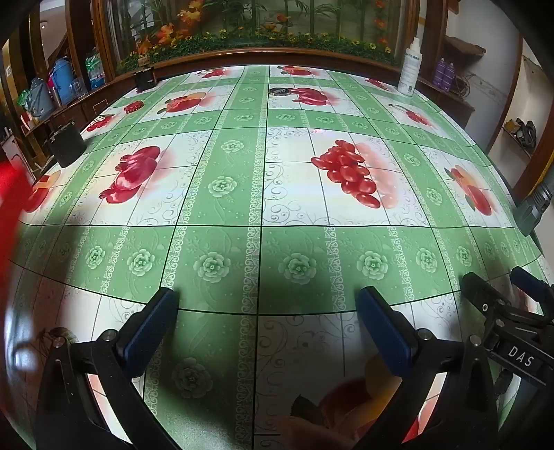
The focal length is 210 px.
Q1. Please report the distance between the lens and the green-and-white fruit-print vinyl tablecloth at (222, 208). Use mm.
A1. Around 148 mm

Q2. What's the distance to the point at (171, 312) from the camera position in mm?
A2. Around 97 mm

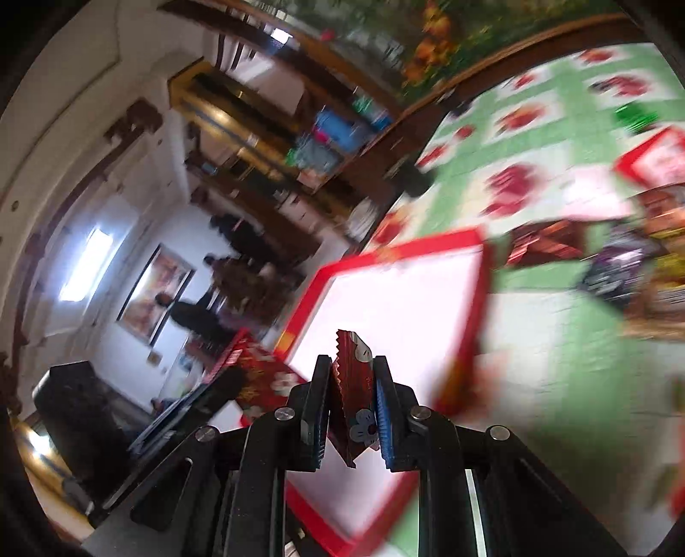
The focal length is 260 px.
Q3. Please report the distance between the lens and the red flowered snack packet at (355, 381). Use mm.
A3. Around 101 mm

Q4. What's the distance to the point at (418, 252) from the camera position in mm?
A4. Around 250 mm

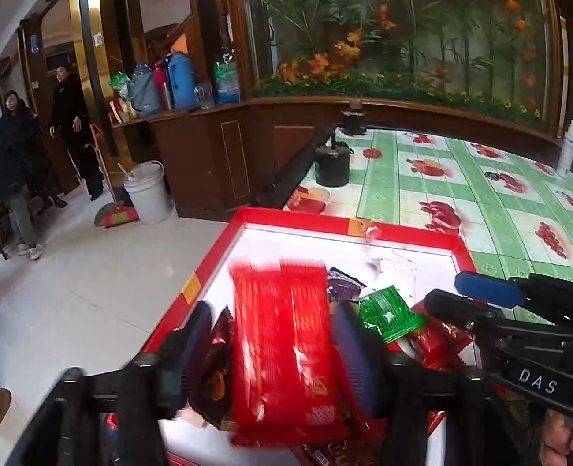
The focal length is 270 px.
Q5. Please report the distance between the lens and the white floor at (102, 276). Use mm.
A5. Around 1348 mm

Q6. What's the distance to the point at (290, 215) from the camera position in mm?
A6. Around 298 mm

